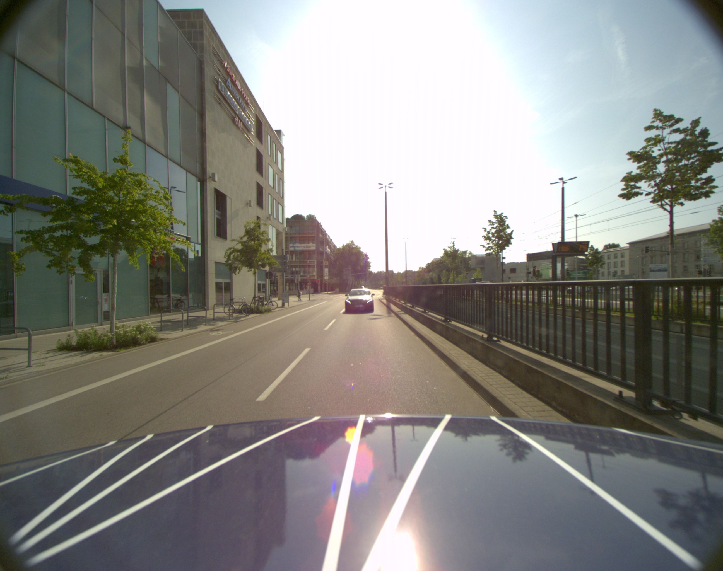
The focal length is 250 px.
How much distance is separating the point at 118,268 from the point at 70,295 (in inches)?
88.3

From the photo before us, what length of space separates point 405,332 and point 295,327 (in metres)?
5.16

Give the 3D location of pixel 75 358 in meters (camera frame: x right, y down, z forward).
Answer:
(-7.59, 1.85, 6.71)

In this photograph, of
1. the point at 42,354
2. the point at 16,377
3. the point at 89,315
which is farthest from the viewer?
the point at 89,315

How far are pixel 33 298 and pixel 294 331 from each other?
8.71 meters

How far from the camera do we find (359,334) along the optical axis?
9.05 m

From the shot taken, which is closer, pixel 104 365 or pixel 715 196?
pixel 104 365

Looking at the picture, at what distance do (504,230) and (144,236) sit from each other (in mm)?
19100

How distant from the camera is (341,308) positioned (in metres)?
20.3

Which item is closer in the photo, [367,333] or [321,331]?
[367,333]

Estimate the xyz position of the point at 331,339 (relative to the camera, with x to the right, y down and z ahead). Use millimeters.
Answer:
(-1033, 1669, 8295)

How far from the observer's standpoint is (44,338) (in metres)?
8.90

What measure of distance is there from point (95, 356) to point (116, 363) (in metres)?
1.22

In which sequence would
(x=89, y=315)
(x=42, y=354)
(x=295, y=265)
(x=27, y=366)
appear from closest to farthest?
(x=27, y=366) → (x=42, y=354) → (x=89, y=315) → (x=295, y=265)

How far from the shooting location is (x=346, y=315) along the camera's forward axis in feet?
48.5

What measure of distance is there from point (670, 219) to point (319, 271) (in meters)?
68.8

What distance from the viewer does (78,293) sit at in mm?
10011

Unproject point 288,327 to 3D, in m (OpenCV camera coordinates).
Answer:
(-3.27, 1.74, 11.23)

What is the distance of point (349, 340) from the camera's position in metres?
8.14

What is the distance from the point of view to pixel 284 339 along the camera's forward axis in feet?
28.6

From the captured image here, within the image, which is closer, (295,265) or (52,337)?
(52,337)

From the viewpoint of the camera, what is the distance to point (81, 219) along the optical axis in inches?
272

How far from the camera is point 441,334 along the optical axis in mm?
6591
